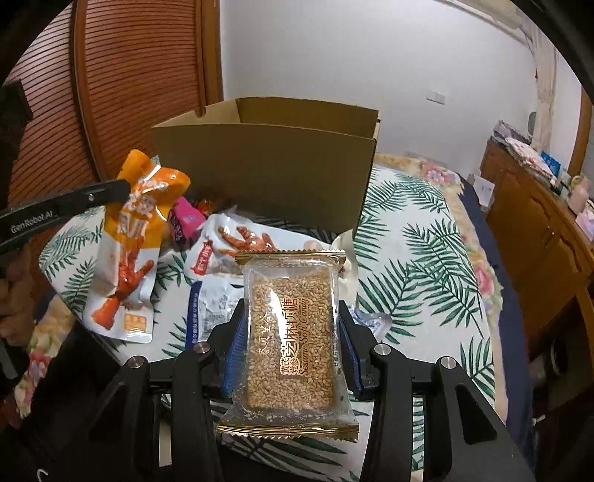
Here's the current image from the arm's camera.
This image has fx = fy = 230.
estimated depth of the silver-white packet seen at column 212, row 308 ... 17.5 centimetres.
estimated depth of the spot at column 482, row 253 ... 60.9 centimetres.
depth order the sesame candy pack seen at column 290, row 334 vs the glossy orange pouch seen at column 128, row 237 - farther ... The glossy orange pouch.
